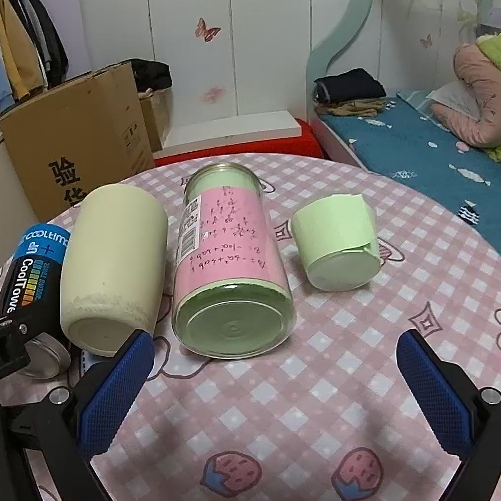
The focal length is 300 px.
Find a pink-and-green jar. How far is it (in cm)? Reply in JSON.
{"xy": [226, 270], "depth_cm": 14.6}
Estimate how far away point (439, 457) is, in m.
0.12
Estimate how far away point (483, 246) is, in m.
0.24
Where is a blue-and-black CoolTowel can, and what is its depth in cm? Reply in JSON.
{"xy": [30, 275], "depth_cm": 15.7}
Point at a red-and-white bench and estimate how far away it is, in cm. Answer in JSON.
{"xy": [236, 137], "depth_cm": 128.2}
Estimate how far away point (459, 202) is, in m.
0.78
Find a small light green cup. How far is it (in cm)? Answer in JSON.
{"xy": [337, 239], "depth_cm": 18.2}
